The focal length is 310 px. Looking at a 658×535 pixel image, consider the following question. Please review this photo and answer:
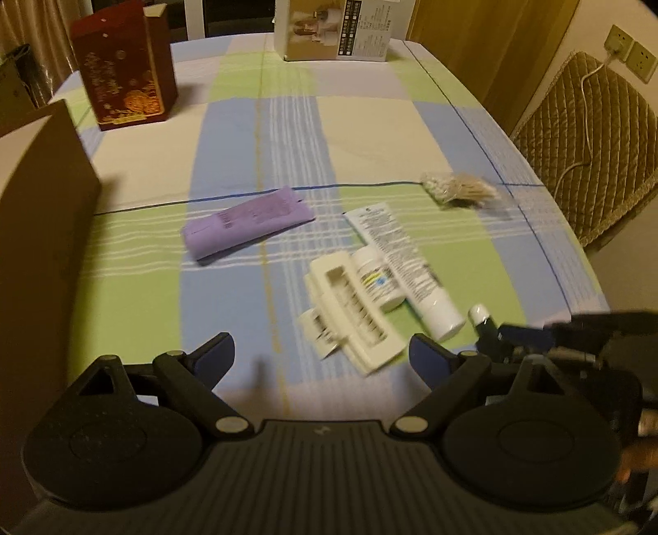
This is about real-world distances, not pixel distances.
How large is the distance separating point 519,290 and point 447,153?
0.19 metres

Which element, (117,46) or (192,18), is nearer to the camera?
(117,46)

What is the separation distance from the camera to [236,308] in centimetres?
22.4

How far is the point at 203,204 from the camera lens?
269 millimetres

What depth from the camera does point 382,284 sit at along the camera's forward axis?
0.22m

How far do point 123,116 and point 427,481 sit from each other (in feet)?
1.47

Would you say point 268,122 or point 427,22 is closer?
point 268,122

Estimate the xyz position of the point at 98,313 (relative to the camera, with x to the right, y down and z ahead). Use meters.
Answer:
(-0.189, 0.042, 0.203)

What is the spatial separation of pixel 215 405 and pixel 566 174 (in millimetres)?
912

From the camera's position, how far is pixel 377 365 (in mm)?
189

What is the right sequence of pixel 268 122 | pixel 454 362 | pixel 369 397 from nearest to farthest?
pixel 454 362 → pixel 369 397 → pixel 268 122

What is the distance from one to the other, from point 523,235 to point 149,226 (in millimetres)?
392

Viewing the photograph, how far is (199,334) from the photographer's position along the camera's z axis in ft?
0.69

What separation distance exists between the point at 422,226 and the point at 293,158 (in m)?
0.15

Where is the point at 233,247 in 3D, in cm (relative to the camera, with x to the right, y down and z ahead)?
(-7.6, -1.3, 25.0)

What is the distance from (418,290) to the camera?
222mm

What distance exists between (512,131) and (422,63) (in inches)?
22.26

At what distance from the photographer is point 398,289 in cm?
22.0

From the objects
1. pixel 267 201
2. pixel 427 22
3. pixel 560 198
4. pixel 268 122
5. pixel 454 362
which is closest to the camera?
pixel 454 362

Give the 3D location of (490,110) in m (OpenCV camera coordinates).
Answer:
(0.523, -0.480, 0.776)

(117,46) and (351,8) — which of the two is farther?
(351,8)

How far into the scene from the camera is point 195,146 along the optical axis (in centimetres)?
30.8

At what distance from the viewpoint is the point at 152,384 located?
78 millimetres
